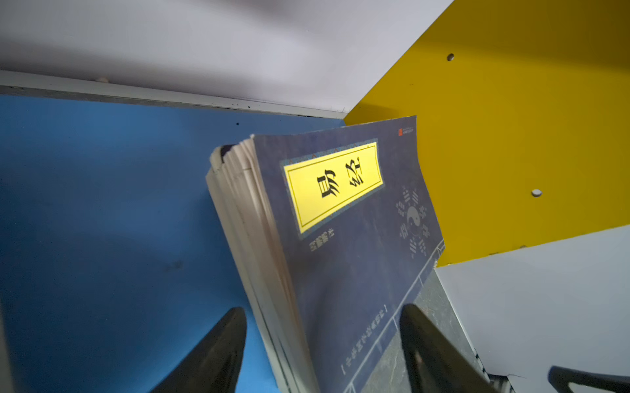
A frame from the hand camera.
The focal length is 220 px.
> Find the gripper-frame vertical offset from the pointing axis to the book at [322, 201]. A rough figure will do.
The up/down offset of the book at [322, 201] from the tool axis, in the tool frame, is 3 cm up.
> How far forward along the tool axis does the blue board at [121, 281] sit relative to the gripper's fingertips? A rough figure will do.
To be level with the blue board at [121, 281], the gripper must still advance 2 cm.
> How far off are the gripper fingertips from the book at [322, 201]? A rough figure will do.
The book at [322, 201] is located 5 cm from the end effector's fingertips.
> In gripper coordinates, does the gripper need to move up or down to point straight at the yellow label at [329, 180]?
For pointing at the yellow label at [329, 180], the required vertical shift in the gripper's frame is up.
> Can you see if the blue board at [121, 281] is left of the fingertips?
Yep
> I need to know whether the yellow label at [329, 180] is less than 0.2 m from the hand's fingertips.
Yep
